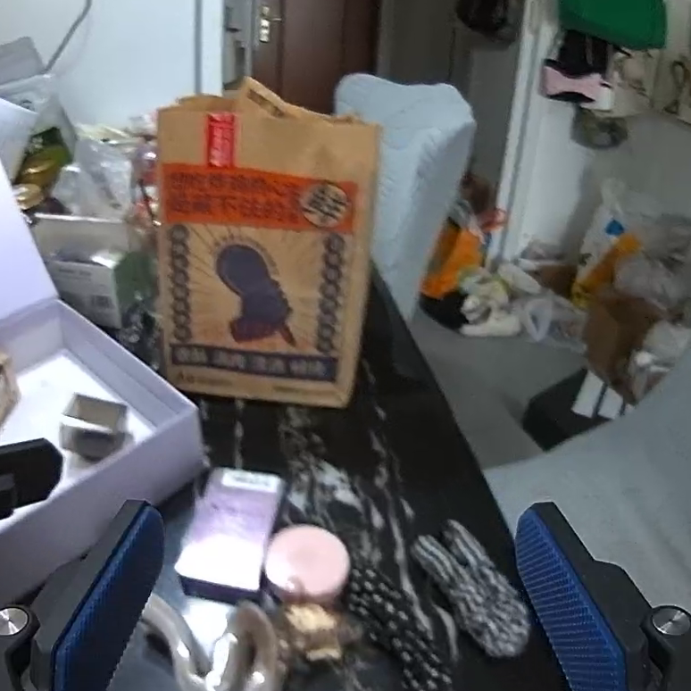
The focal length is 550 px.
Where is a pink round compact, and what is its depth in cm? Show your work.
Position in the image: (304, 567)
Endpoints: (264, 561), (349, 566)
Apparent span = sqrt((349 - 264)**2 + (566 - 561)**2) = 85 px
Physical span ~ 5.1 cm
Depth = focal length * physical span / apparent span = 550 * 5.1 / 85 = 33.0 cm
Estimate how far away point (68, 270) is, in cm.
50.8
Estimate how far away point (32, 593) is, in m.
0.29
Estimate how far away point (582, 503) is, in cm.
71.4
